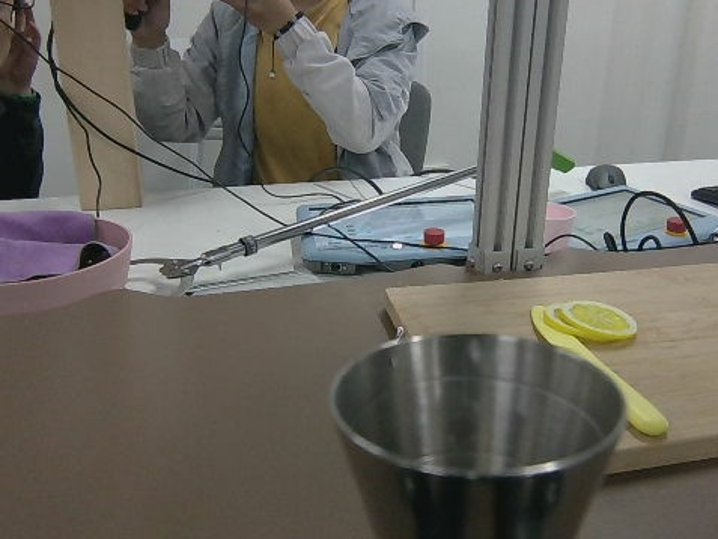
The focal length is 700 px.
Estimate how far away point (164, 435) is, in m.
0.424
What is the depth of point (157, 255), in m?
0.952
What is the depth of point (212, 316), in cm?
56.9
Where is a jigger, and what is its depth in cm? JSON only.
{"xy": [477, 437], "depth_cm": 14.2}
